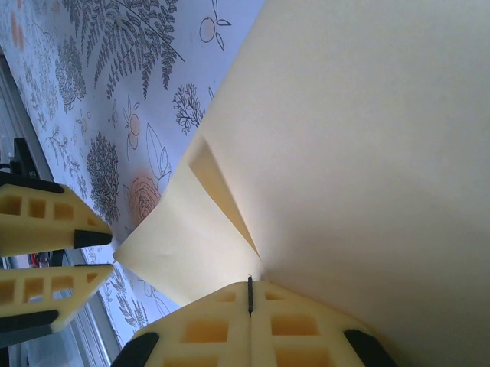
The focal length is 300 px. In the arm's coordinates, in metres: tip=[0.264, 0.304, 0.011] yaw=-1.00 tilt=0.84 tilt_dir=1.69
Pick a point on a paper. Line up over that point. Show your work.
Paper: pixel (367, 138)
Spot straight below the gripper: (258, 293)
Offset right in the picture ≈ 0.035 m
Offset up in the picture ≈ 0.047 m
Picture right, in the arm's axes = (cos(yaw), sin(yaw)) = (cos(-1.00), sin(-1.00)) = (0.540, -0.841)
Picture up, in the arm's axes = (-sin(yaw), cos(yaw)) = (0.841, 0.540)
Move = offset right × picture right + offset up × picture up = 0.035 × (0.540, -0.841) + 0.047 × (0.841, 0.540) = (0.058, -0.004) m
New position = tip + move = (0.264, 0.304) + (0.058, -0.004) = (0.322, 0.300) m
Distance to move = √(0.058² + (-0.004)²) = 0.058 m
Lined up before moving (within 0.02 m)? 0.058 ≥ 0.02, so no
